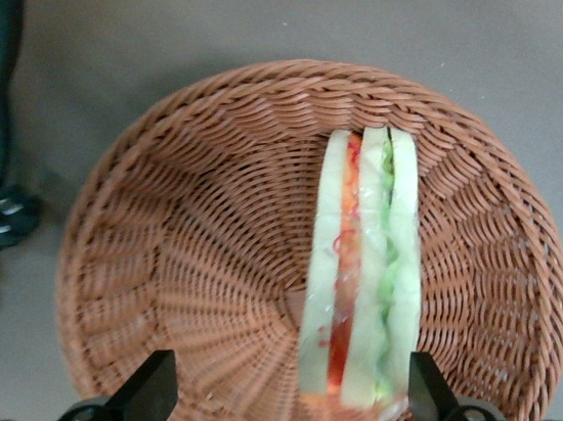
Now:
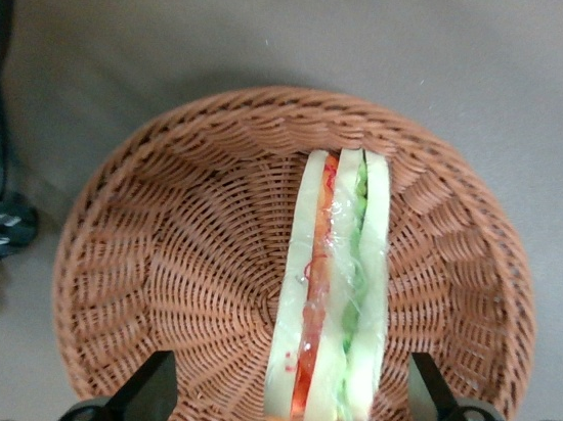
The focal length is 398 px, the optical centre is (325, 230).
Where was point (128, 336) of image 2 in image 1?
[134, 332]
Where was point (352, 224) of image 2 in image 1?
[381, 198]
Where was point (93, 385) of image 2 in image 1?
[97, 383]
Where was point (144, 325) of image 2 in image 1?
[151, 320]
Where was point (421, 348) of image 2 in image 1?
[444, 340]
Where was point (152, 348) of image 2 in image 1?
[158, 346]
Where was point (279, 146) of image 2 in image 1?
[300, 127]
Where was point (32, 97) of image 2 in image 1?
[38, 80]
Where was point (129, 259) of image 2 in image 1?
[138, 248]
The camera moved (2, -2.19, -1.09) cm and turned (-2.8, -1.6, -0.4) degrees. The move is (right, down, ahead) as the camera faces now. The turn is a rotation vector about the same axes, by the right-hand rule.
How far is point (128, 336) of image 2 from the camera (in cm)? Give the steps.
In image 1: (134, 332)
Lens distortion: small
Without the rotation = (134, 332) rotated by (2.8, 1.6, 0.4) degrees = (149, 309)
Parallax in y = 309 - 336 = -27 px
Pixels from centre = 309 - 230 = 79 px
Depth = (focal length · move down - pixels from centre · move ahead) / parallax = (398 · (-2.19) - 79 · (-1.09)) / (-27) = (-871.62 - (-86.11)) / (-27) = -785.51 / (-27) = 29.1 cm
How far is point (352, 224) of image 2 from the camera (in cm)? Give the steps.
In image 1: (381, 198)
Lens distortion: small
Without the rotation = (381, 198) rotated by (2.8, 1.6, 0.4) degrees = (393, 179)
Parallax in y = 179 - 224 = -45 px
Pixels from centre = 179 - 230 = -51 px
Depth = (focal length · move down - pixels from centre · move ahead) / parallax = (398 · (-2.19) - (-51) · (-1.09)) / (-45) = (-871.62 - 55.59) / (-45) = -927.21 / (-45) = 20.6 cm
